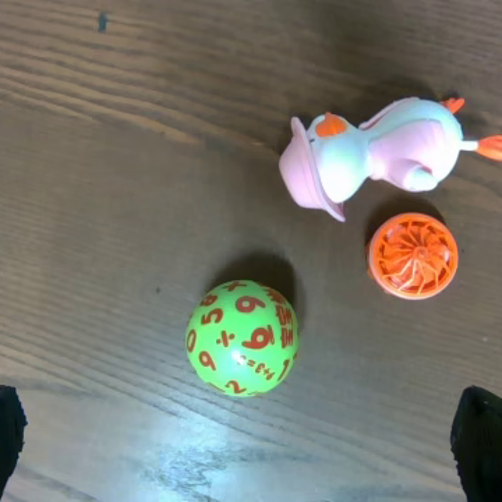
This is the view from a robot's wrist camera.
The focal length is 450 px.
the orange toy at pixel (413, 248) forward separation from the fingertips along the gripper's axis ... 17.2 centimeters.
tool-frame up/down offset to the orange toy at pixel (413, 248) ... 4.5 centimeters down.
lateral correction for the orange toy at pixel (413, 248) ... 11.0 centimeters to the right.
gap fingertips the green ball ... 14.0 centimeters.
